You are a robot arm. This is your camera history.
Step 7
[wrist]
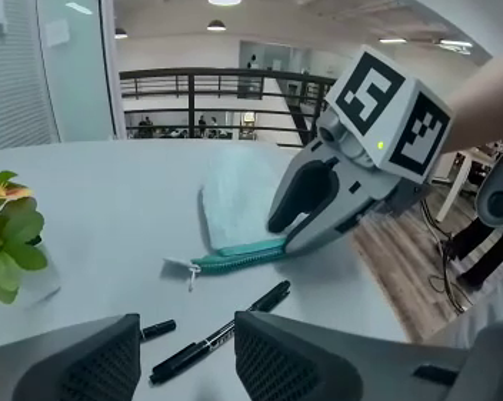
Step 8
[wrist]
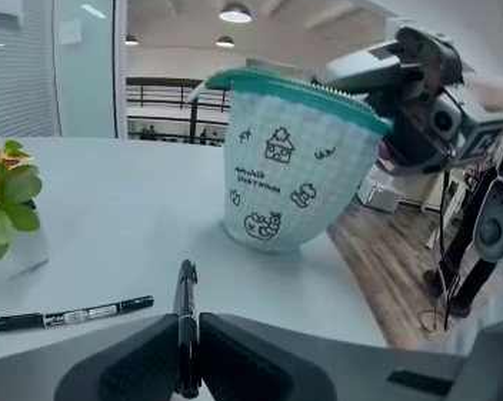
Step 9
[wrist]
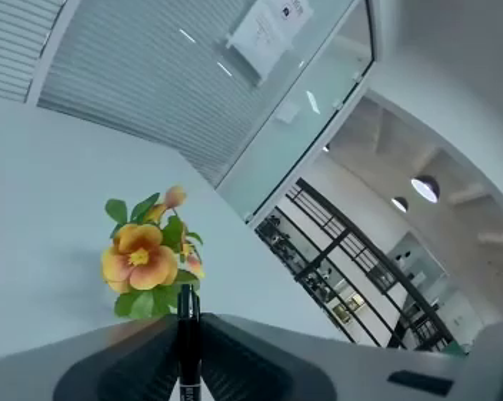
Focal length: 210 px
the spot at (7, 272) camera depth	12.0 centimeters
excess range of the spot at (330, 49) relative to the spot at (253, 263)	132.5 centimeters
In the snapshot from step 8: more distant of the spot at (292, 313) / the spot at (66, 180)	The spot at (66, 180)
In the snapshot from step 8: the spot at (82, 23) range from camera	115.2 centimeters
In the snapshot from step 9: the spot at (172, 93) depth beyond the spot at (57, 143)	40.7 centimeters
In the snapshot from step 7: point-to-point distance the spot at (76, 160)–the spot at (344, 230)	54.7 centimeters
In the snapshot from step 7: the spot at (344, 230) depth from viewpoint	20.3 centimeters
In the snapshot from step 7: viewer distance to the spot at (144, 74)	187.7 centimeters
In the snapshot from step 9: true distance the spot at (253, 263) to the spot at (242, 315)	19.8 centimeters
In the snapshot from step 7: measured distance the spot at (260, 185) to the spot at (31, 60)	124.9 centimeters
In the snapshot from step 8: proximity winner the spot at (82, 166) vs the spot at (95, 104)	The spot at (82, 166)
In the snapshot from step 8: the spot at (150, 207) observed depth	28.1 centimeters
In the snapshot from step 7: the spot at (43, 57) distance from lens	63.7 centimeters
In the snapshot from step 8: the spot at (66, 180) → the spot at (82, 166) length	7.3 centimeters
